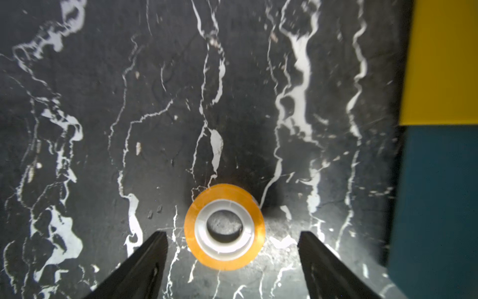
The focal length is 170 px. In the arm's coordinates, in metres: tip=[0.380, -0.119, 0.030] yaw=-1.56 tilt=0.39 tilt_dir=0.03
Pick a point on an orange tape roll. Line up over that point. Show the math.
Orange tape roll: pixel (228, 257)
Spot straight below the gripper: (234, 220)
Error right in the picture ≈ -0.004 m
Error up in the picture ≈ -0.018 m
Picture right, in the arm's axes = (cos(yaw), sin(yaw)) = (cos(-1.56), sin(-1.56)) = (0.011, -1.000)
Picture up, in the arm's axes = (-sin(yaw), cos(yaw)) = (1.000, 0.011)
Move = error right × picture right + error up × picture up = -0.004 × (0.011, -1.000) + (-0.018) × (1.000, 0.011) = (-0.018, 0.004) m
New position = tip + move = (0.380, -0.119) + (-0.018, 0.004) = (0.362, -0.115) m
Distance to move = √((-0.018)² + 0.004²) = 0.018 m
Already lined up (within 0.02 m)? 0.018 < 0.02, so yes
